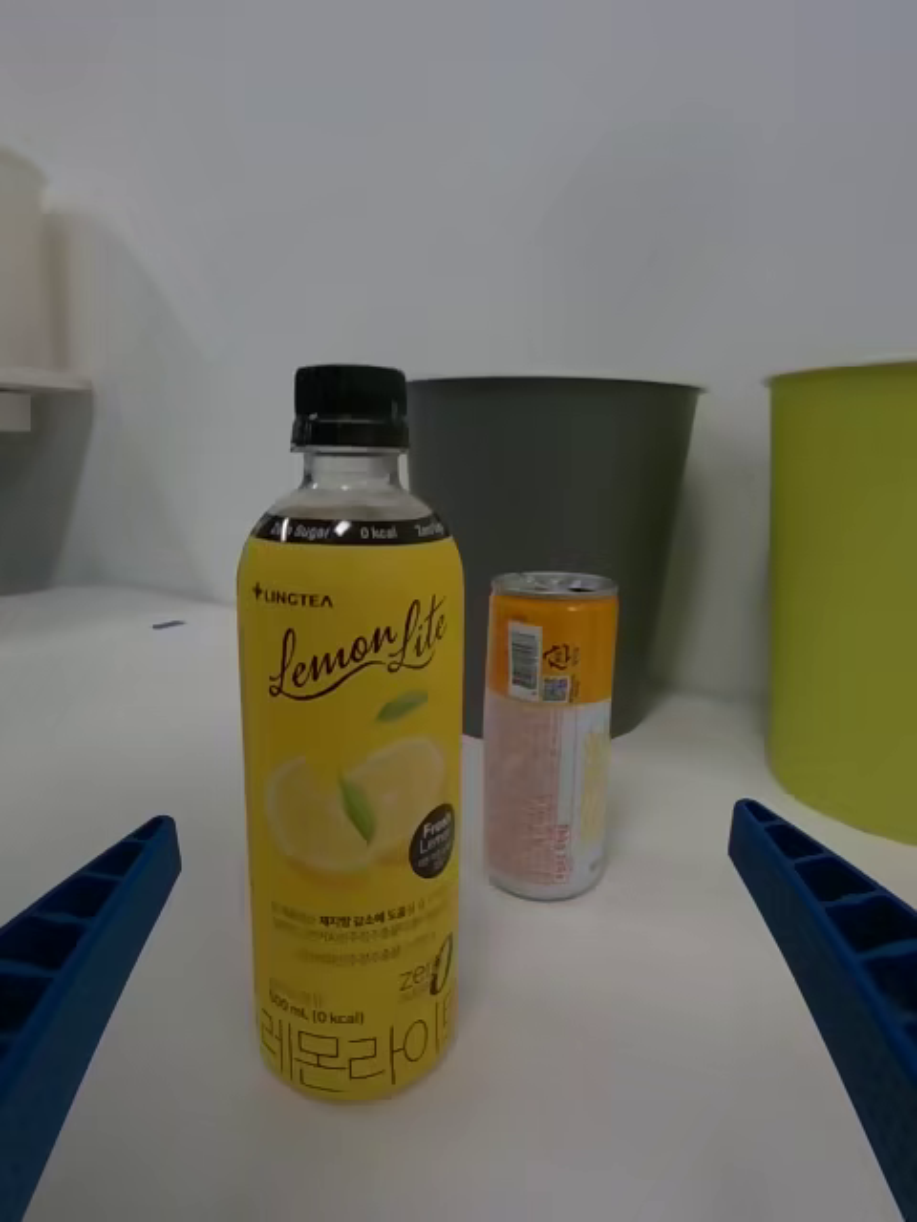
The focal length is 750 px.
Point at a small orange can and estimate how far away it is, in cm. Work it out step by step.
Position in the image: (547, 736)
Edges: (538, 900), (555, 574)
Size in pixels = √((555 − 538)² + (900 − 574)²) = 326 px
True size ≈ 13.7 cm
Distance = focal length × true size ÷ size in pixels = 750 × 13.7 ÷ 326 = 31.5 cm
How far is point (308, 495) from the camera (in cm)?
19.3
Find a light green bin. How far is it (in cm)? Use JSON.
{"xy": [853, 590], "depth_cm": 36.2}
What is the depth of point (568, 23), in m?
0.53
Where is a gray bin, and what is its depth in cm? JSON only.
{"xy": [543, 516], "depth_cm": 44.2}
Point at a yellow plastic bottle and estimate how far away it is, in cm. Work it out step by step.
Position in the image: (352, 762)
Edges: (350, 365), (350, 1098)
Size in pixels = 1098 − 365 = 733 px
True size ≈ 20.2 cm
Distance = focal length × true size ÷ size in pixels = 750 × 20.2 ÷ 733 = 20.7 cm
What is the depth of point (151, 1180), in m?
0.20
